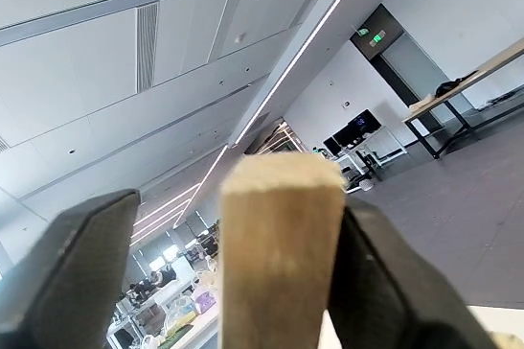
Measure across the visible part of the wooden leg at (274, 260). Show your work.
True size ≈ 2.7 cm
Edges: (221, 260), (333, 261)
Size in the image = sqrt((333 - 221)^2 + (261 - 260)^2) = 112 px
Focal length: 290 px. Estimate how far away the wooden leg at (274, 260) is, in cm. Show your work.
Depth = focal length * true size / size in the image = 290 * 2.7 / 112 = 7.0 cm
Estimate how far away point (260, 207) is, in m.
0.065
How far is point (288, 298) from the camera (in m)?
0.070
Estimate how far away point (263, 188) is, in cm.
6.5
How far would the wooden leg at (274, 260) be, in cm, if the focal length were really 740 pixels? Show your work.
Depth = focal length * true size / size in the image = 740 * 2.7 / 112 = 17.8 cm
